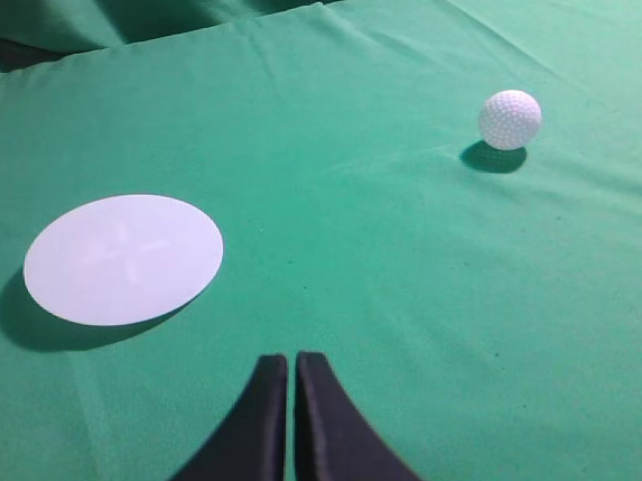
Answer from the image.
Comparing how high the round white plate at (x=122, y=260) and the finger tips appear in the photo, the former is higher.
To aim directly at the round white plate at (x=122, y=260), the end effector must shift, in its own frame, down.
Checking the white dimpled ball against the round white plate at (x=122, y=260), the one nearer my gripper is the round white plate.
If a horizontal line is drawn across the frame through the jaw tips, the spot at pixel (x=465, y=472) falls below it.
